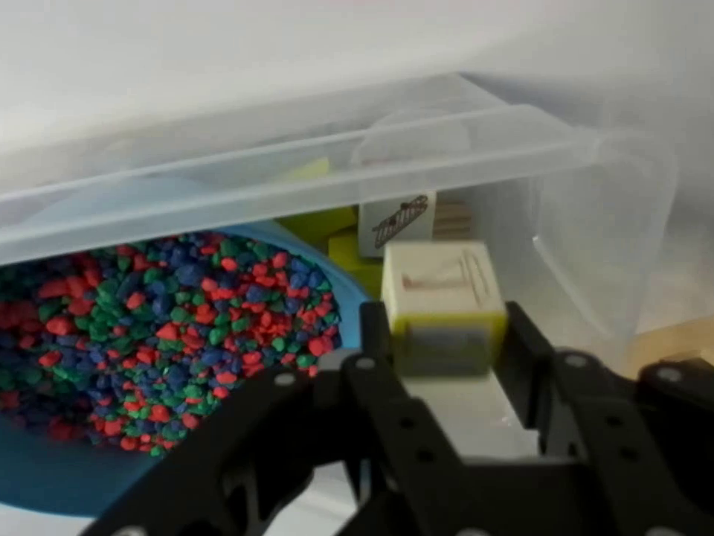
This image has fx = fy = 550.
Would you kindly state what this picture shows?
The picture shows a black gripper grasping a small pale and yellow block near a clear plastic bin and a blue bowl of multicoloured gravel-like pieces.
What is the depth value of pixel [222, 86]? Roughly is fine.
220 millimeters
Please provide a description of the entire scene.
A black gripper holds a small pale block with a yellow edge in front of a translucent plastic container. Inside the container are a white block with dark markings and some yellow-green objects. To the left is a blue bowl filled with red, green and blue pebble-like pieces.
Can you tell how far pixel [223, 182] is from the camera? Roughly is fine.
236 millimeters
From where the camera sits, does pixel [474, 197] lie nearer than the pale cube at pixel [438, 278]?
no
